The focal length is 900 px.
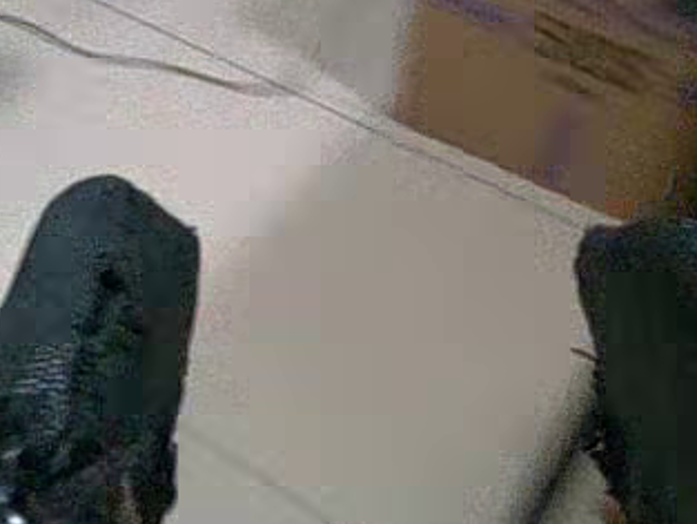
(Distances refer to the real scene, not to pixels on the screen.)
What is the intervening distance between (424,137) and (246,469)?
537mm

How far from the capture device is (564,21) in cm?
101.9

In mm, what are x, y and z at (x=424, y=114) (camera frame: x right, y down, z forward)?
(104, -202, 1242)

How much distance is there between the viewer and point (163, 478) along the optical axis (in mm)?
78

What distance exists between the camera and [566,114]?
1108mm

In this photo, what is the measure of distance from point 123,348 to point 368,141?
1193mm

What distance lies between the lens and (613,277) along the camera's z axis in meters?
0.098

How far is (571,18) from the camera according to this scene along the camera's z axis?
1.012m

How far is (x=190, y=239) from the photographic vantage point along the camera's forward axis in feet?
0.331

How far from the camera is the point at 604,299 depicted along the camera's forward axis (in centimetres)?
10.2

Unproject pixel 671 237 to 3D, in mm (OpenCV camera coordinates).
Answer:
(30, -2, 86)

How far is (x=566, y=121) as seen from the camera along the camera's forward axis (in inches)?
43.92

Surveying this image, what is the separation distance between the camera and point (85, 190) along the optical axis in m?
0.090

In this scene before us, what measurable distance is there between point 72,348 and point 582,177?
45.22 inches

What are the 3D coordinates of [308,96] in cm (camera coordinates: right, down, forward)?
(-5.8, -23.8, 130.1)
